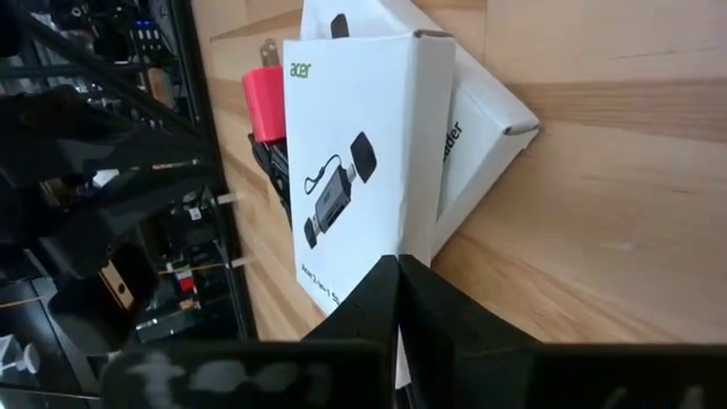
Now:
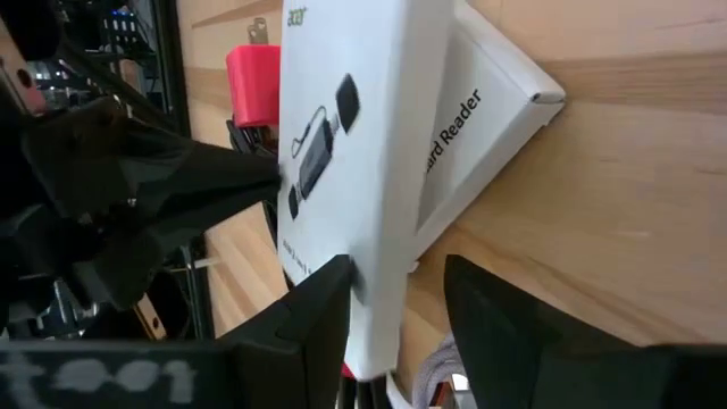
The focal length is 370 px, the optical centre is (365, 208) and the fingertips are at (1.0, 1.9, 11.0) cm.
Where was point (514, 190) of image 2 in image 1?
[506, 202]
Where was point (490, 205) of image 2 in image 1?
[487, 215]
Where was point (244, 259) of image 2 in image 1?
[276, 258]
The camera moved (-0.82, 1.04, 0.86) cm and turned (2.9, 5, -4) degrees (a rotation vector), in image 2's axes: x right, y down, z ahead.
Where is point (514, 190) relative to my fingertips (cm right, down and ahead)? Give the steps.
Match in image 1: (506, 202)
Lens distortion: small
With the camera's turn undone = (506, 202) rotated by (-2.9, -5, 4) degrees = (470, 229)
Parallax in x = 470 − 514 = -44 px
Pixels from centre = 470 − 365 = 105 px
Depth = (focal length × move right − pixels from centre × move ahead) / parallax = (370 × (-0.82) − 105 × 0.86) / (-44) = (-303.4 − 90.3) / (-44) = -393.7 / (-44) = 8.9 cm
Right of the camera = (x − centre x) × depth / focal length = (514 − 365) × 8.9 / 370 = 3.6 cm
Down from the camera = (y − centre y) × depth / focal length = (190 − 208) × 8.9 / 370 = -0.4 cm
Offset = (right, down, depth) − fingertips = (3.6, -0.4, 8.9) − (1.0, 1.9, 11.0) = (2.6, -2.3, -2.1) cm
Between the fingers? no
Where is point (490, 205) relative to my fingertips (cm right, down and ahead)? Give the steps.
Match in image 1: (487, 215)
Lens distortion: small
With the camera's turn undone = (487, 215) rotated by (-2.9, -5, 4) degrees = (451, 241)
Parallax in x = 451 − 490 = -39 px
Pixels from centre = 451 − 365 = 86 px
Depth = (focal length × move right − pixels from centre × move ahead) / parallax = (370 × (-0.82) − 86 × 0.86) / (-39) = (-303.4 − 73.96) / (-39) = -377.36 / (-39) = 9.7 cm
Right of the camera = (x − centre x) × depth / focal length = (490 − 365) × 9.7 / 370 = 3.3 cm
Down from the camera = (y − centre y) × depth / focal length = (205 − 208) × 9.7 / 370 = -0.1 cm
Offset = (right, down, depth) − fingertips = (3.3, -0.1, 9.7) − (1.0, 1.9, 11.0) = (2.3, -2.0, -1.3) cm
Between the fingers? no
